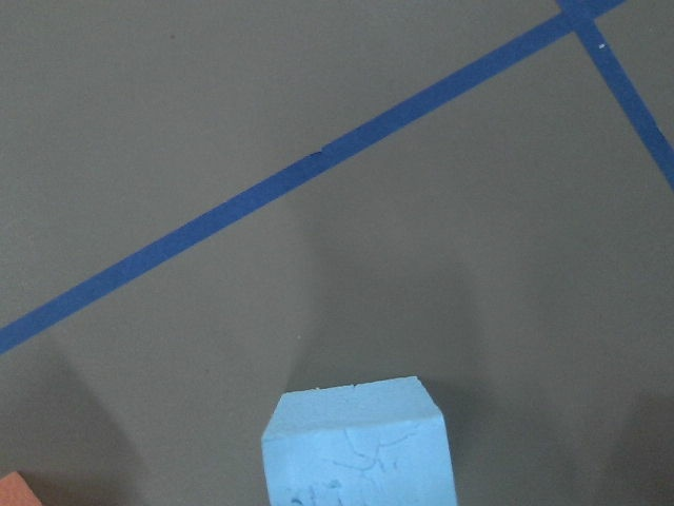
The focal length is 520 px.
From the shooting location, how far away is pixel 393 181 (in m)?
0.232

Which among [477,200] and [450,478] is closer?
[450,478]

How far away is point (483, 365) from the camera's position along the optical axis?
22.8cm

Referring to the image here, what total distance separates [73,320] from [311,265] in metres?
0.110

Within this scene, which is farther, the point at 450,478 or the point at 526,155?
the point at 526,155

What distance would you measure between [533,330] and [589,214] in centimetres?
5.8

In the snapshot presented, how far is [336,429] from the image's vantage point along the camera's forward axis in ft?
0.553

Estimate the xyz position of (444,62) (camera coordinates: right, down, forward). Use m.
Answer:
(0.028, -0.086, 0.234)

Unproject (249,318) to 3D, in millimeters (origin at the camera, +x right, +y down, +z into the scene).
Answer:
(-59, 30, 229)

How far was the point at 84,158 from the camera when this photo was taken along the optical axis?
0.233 metres

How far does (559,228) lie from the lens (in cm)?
23.0

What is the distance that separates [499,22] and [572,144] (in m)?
0.065

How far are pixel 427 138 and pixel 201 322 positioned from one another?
130mm

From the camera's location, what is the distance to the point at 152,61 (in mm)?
235

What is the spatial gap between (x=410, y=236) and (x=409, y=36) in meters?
0.092

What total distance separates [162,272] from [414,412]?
130 mm

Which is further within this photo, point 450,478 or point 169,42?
point 169,42

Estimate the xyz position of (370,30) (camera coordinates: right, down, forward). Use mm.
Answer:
(-6, -102, 235)

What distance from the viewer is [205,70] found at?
0.235 meters

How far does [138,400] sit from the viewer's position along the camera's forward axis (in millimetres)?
228

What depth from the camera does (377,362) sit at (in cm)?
22.8
